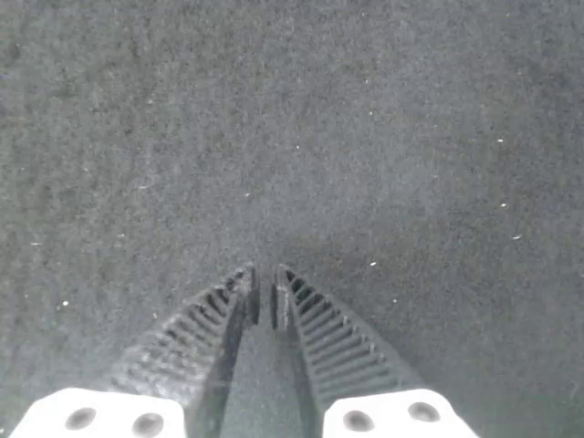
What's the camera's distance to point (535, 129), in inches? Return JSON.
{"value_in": 5.5}
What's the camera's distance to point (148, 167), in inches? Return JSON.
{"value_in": 5.4}
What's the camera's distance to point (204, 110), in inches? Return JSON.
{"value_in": 5.5}
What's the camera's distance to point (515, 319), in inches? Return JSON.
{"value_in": 5.3}
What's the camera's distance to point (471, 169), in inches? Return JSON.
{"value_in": 5.4}
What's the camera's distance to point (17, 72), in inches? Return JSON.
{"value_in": 5.5}
